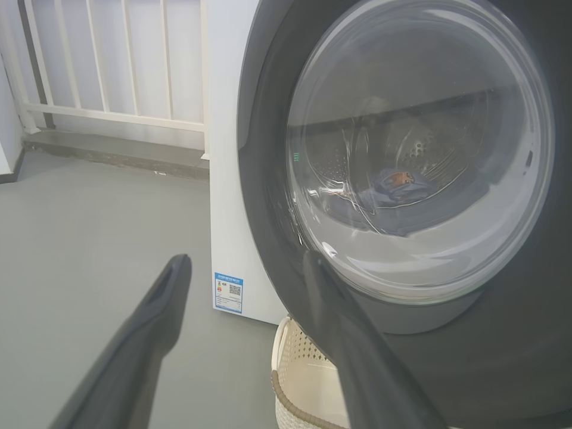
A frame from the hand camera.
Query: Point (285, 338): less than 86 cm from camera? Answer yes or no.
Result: Yes.
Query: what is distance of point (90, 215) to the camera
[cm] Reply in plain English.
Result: Looking through the camera, point (90, 215) is about 101.5 cm away.
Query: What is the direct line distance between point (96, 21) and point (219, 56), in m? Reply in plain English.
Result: Between point (96, 21) and point (219, 56), the distance is 1.178 m.
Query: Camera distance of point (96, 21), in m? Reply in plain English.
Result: Point (96, 21) sits 1.161 m from the camera.
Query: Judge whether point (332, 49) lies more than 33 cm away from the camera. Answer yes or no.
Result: Yes.
